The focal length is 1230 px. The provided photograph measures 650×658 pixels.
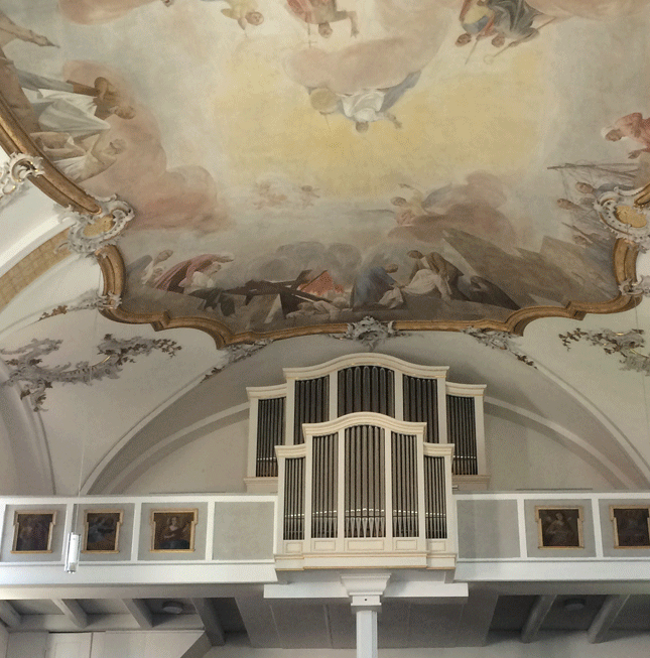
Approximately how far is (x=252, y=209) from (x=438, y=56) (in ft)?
11.4

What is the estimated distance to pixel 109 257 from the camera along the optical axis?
15145 mm

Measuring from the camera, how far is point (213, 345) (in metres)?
18.0

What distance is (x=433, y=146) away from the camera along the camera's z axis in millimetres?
13745

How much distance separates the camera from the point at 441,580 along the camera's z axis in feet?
52.7

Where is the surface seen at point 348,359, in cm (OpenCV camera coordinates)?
(34, 45, 1821)

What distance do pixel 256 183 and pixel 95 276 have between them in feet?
8.36

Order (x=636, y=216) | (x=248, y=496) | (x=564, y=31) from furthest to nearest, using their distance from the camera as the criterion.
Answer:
1. (x=248, y=496)
2. (x=636, y=216)
3. (x=564, y=31)

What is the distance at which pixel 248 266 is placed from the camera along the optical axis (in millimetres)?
16325

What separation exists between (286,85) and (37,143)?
2684 mm

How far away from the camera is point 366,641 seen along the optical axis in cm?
1547

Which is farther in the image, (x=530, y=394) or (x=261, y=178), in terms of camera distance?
(x=530, y=394)

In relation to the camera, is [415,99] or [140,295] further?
[140,295]

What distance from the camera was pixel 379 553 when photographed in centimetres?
1581

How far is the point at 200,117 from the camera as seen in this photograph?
13.1m

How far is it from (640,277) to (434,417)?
4.27 metres

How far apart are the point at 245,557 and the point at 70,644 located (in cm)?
429

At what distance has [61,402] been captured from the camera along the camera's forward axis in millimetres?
18379

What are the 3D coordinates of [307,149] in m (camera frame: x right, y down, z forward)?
(-0.19, -2.01, 13.83)

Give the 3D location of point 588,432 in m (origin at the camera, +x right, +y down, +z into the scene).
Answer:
(4.04, 1.60, 18.82)

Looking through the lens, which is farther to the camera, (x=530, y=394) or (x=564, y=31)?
(x=530, y=394)

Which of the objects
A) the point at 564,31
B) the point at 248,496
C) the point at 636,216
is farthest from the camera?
the point at 248,496

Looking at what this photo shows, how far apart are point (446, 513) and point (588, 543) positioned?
6.40 ft
